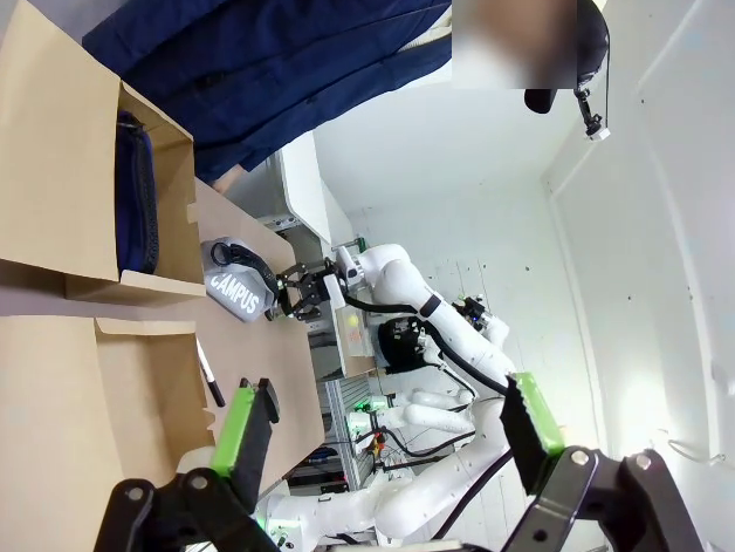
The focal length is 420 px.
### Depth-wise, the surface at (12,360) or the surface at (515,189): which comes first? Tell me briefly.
the surface at (12,360)

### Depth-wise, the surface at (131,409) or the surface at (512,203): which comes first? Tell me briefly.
the surface at (131,409)

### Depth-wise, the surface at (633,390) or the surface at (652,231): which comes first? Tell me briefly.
the surface at (652,231)

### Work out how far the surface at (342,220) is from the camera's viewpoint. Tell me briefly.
Looks like 2.52 meters.

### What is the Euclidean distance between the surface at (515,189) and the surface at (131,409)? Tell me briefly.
About 3.79 meters.

